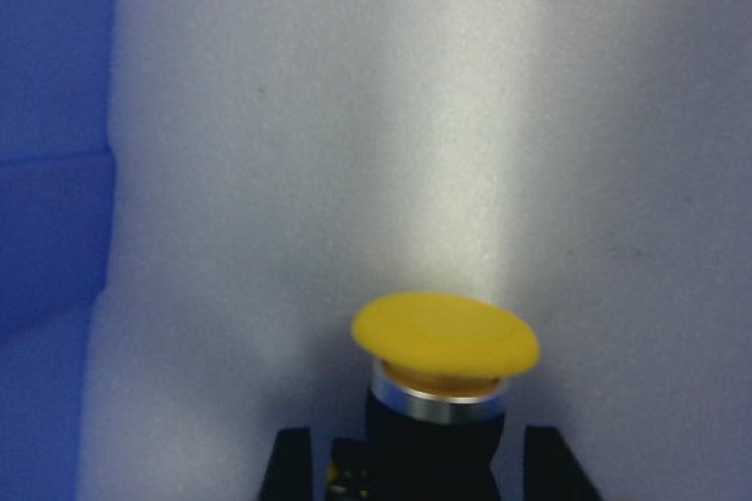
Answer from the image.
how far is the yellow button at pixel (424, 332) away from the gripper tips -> 1.5 in
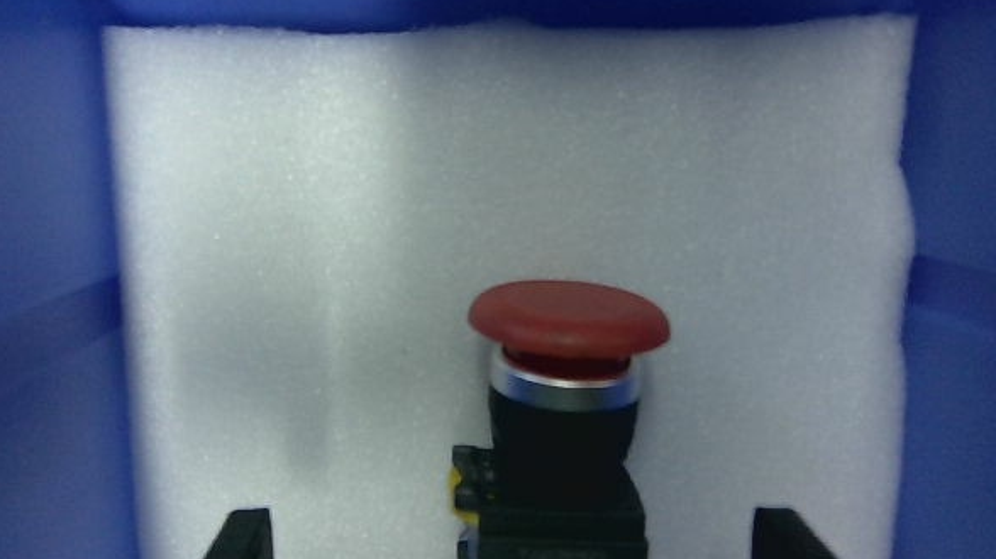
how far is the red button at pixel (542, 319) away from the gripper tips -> 1.8 in
